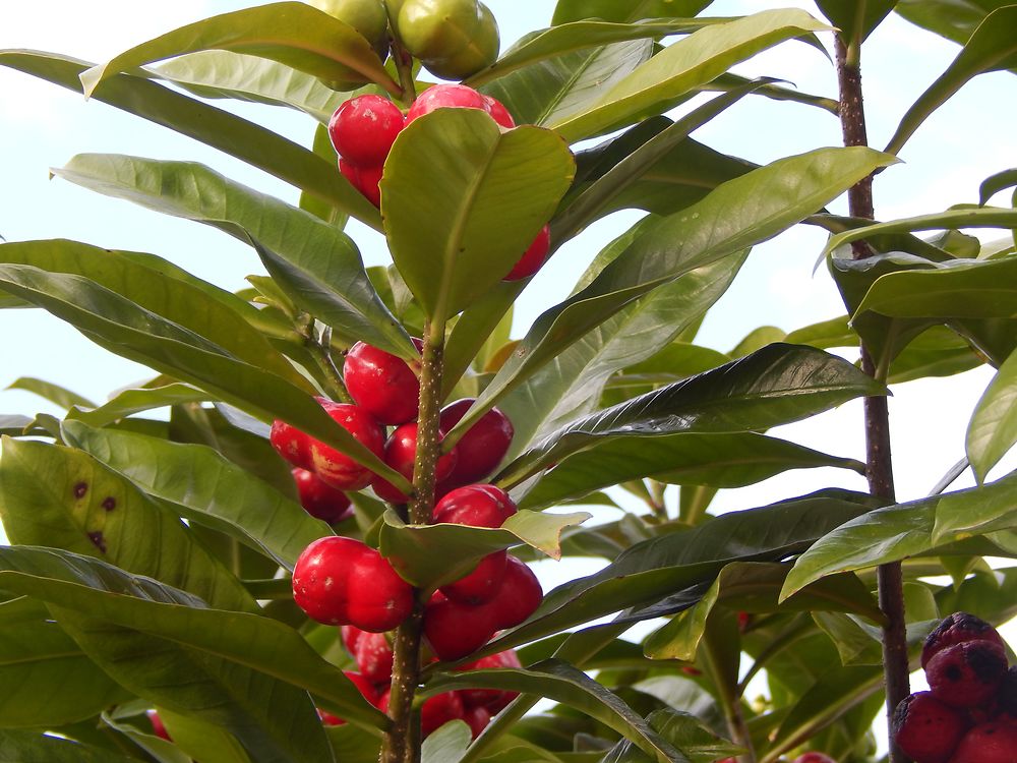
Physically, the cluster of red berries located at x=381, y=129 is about 8.4 cm in length.
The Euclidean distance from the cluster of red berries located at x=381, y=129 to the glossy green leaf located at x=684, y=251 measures 11.4 cm.
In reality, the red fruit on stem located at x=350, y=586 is 3.0 cm wide.
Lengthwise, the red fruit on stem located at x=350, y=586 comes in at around 4.2 cm.
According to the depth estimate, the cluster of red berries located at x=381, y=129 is 61.3 cm from the camera.
